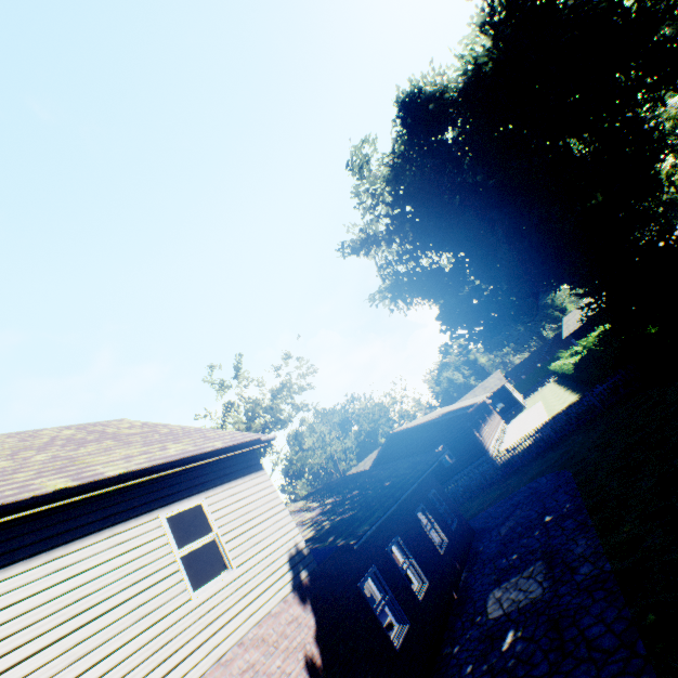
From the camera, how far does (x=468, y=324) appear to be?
30.6 m

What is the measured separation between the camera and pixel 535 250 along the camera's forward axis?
84.2ft

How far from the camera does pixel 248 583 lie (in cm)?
689

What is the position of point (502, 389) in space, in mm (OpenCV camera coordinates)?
(24542, 7490, 52211)

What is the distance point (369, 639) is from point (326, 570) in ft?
5.50

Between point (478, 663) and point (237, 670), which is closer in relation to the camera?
point (237, 670)

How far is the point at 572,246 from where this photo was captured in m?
25.8

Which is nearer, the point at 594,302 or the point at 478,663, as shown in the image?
the point at 478,663

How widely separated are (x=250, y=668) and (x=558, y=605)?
21.3 feet

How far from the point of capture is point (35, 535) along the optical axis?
513 centimetres

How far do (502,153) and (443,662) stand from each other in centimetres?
2817

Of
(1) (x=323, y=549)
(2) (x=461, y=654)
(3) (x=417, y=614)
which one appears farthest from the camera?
(1) (x=323, y=549)

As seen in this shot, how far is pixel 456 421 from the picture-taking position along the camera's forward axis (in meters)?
27.8

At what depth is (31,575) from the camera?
4.82 metres

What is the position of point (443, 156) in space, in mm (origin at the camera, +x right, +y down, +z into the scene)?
(8169, -14266, 26925)

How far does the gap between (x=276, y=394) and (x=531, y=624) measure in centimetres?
2399

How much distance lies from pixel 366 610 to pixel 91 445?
7.87m

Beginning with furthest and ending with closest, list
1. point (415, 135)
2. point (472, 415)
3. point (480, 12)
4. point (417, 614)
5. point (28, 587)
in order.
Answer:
point (472, 415)
point (415, 135)
point (480, 12)
point (417, 614)
point (28, 587)

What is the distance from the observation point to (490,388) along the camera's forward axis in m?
53.5

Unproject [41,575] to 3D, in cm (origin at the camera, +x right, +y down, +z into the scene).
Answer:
(-417, 332, 489)

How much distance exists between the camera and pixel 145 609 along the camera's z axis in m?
5.46

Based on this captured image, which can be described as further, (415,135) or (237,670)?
(415,135)

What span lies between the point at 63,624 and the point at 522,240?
2999 centimetres
